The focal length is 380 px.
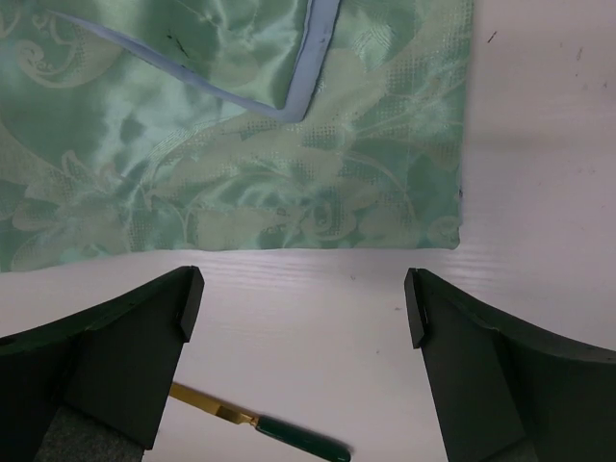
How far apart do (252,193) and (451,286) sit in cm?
14.7

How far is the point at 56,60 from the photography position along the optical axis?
218mm

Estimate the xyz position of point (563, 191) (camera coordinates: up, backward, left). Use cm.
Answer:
(2.2, -21.9, -14.4)

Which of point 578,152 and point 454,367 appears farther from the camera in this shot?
point 578,152

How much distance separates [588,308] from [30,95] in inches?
14.76

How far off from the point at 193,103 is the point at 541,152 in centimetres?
20.1

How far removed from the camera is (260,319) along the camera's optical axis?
0.887 feet

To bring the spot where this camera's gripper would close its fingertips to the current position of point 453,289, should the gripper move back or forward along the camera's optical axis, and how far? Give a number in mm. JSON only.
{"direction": "back", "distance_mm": 32}

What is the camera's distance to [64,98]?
22.5 cm

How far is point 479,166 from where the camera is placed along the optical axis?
0.217 metres

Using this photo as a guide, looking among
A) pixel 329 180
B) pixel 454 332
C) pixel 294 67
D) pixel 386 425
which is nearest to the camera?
pixel 454 332

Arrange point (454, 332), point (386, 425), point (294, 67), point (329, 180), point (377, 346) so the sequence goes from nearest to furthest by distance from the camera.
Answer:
point (454, 332) < point (294, 67) < point (329, 180) < point (377, 346) < point (386, 425)

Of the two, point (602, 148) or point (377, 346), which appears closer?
point (602, 148)

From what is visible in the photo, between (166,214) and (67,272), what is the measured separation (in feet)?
0.316

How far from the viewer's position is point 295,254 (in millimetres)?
248

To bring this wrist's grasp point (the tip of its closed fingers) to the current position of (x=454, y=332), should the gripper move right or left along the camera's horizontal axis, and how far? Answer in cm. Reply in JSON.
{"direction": "right", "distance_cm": 4.4}

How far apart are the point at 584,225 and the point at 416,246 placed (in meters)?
0.100

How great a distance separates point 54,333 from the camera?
0.082 meters

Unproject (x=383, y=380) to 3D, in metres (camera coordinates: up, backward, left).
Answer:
(-0.114, -0.281, -0.050)

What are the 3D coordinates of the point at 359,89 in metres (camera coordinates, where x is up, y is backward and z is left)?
(0.076, -0.209, -0.024)

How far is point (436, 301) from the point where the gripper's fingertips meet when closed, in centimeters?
5.3

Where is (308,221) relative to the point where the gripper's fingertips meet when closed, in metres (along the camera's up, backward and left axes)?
(0.023, -0.089, -0.001)

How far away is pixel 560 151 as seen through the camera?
8.31 inches

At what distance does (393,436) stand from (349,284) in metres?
0.142

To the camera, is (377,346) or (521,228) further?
(377,346)

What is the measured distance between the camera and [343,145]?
8.64 inches

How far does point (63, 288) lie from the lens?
27.6cm
